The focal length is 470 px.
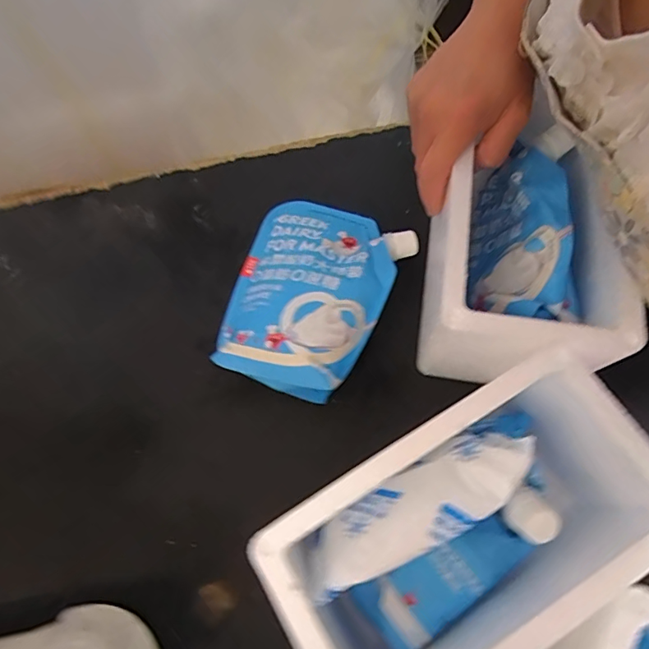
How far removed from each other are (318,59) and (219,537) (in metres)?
0.568

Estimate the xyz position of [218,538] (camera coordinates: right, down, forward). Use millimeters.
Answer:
(-88, 178, 394)

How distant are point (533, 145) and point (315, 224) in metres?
0.202

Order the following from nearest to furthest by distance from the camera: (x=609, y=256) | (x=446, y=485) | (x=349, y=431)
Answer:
1. (x=446, y=485)
2. (x=609, y=256)
3. (x=349, y=431)

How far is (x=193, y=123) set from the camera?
0.653 m

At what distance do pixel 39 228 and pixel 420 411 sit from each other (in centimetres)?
43.3

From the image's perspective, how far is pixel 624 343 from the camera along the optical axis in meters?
0.300

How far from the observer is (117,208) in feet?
1.644

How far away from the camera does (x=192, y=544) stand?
394 mm

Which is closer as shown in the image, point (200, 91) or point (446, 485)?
point (446, 485)

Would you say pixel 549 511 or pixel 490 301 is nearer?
pixel 549 511

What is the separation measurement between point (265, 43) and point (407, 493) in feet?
2.083

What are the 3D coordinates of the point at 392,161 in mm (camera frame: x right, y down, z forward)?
(72, -174, 507)

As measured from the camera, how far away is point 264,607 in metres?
0.378

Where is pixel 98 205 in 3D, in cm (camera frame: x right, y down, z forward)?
(-23.8, -12.5, 50.1)

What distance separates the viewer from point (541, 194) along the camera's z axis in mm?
363

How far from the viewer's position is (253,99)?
698mm

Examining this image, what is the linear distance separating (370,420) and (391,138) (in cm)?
30.0

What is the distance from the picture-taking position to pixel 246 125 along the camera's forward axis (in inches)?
28.04

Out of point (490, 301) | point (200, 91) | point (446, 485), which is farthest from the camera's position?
point (200, 91)

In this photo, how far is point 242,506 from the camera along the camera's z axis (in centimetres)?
40.0

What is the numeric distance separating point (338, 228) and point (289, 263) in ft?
0.219
